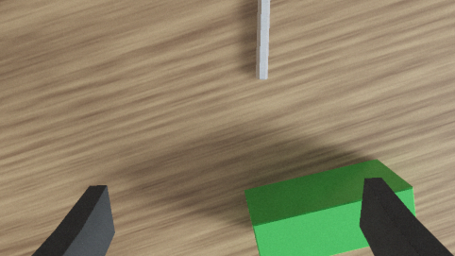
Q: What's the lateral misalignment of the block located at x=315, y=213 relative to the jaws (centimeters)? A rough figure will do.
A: 4 cm to the right.
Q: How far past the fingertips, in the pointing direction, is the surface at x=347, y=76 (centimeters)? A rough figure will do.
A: It's 8 cm.
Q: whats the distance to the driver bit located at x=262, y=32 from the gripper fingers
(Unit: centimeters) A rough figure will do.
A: 9 cm, roughly.
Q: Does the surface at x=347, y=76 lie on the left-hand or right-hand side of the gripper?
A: Hmm, right.
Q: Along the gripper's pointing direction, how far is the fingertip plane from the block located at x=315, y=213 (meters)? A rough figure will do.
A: I'd say 0.02 m.
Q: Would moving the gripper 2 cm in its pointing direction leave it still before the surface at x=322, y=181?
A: Yes.
